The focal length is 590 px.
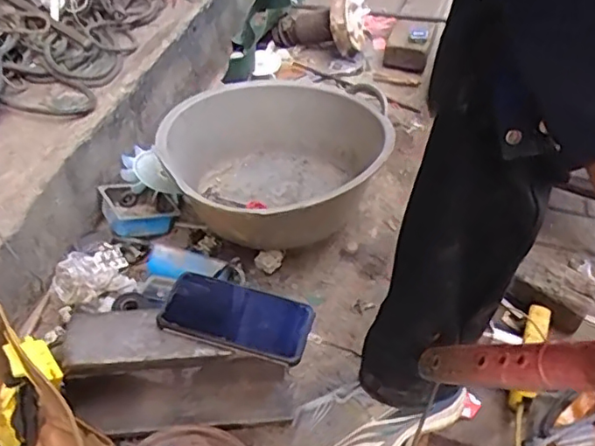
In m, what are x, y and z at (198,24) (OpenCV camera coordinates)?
(-0.209, -0.418, 1.244)

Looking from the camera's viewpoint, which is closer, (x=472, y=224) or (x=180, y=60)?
(x=472, y=224)

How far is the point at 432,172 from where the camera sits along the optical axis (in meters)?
0.567

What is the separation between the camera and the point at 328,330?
0.856 meters

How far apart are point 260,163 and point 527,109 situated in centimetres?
70.3

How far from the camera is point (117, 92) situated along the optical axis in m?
0.988

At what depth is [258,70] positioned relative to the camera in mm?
1370

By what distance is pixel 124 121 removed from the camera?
1012mm

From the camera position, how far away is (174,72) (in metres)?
1.167

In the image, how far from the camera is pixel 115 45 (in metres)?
1.079

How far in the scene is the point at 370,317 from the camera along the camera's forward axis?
89.0 cm

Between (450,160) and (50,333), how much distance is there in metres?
0.593

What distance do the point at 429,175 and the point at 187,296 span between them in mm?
303

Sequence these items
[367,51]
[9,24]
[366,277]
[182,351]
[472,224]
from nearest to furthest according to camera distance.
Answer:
[472,224], [182,351], [366,277], [9,24], [367,51]

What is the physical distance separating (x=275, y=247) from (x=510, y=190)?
1.477 ft

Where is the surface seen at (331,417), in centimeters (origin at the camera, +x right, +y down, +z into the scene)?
(3.9, 22.5, 68.1)

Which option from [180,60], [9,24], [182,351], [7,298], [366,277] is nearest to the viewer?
[182,351]

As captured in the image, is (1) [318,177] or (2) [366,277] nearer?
(2) [366,277]

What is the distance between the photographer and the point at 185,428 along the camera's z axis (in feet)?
2.252

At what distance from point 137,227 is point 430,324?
1.720 feet

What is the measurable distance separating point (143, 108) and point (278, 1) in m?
0.586

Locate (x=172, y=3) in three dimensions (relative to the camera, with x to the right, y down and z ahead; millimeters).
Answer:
(-263, -464, 1245)
